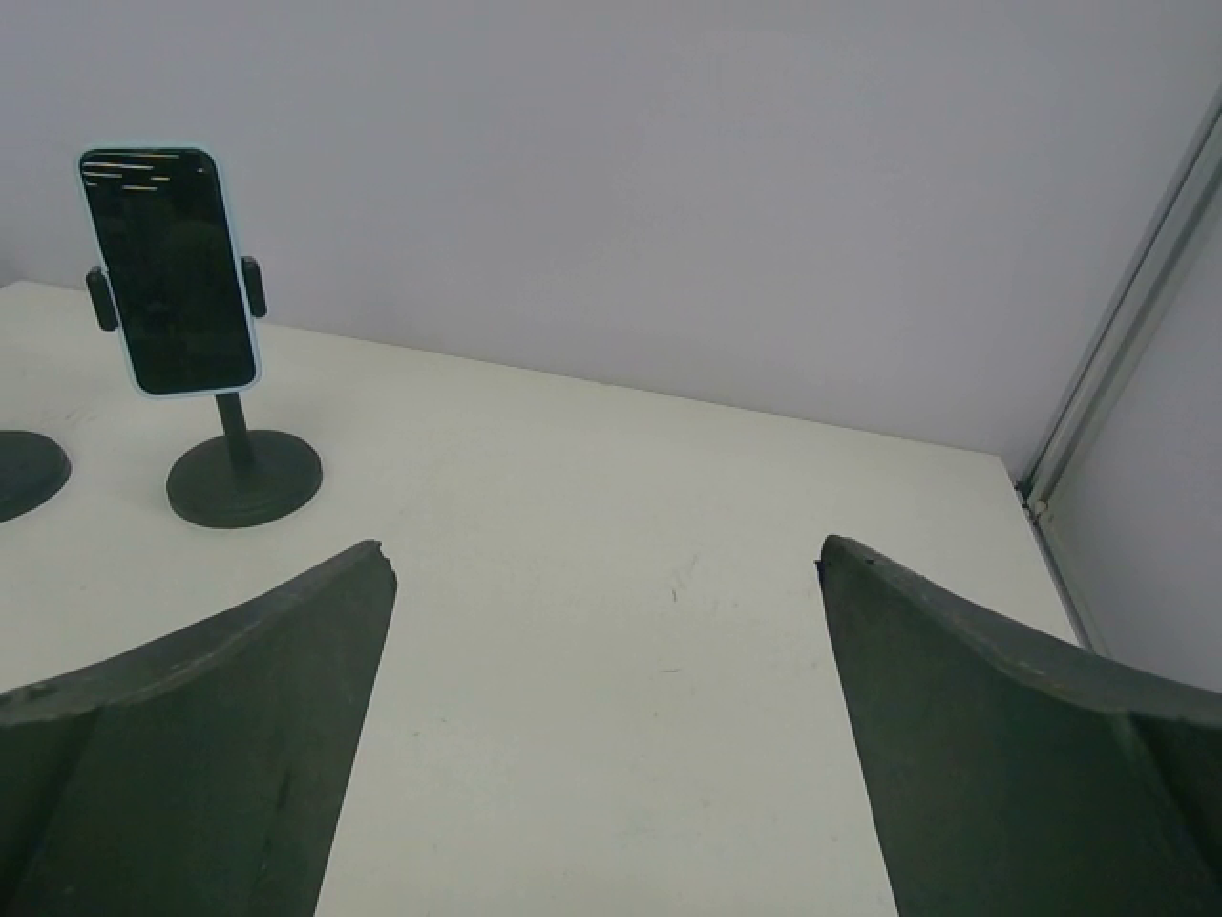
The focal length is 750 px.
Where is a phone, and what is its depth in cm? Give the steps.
Position in the image: (155, 199)
Opposite edges: (143, 147), (198, 391)
Apparent size = √((198 − 143)² + (391 − 147)²) = 250 px
True size ≈ 14.4 cm
Depth = focal length × true size / apparent size = 750 × 14.4 / 250 = 43.2 cm
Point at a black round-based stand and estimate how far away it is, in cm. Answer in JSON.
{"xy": [35, 467], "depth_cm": 56.0}
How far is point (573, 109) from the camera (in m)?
0.635
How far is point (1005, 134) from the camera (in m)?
0.584
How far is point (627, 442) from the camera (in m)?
0.687
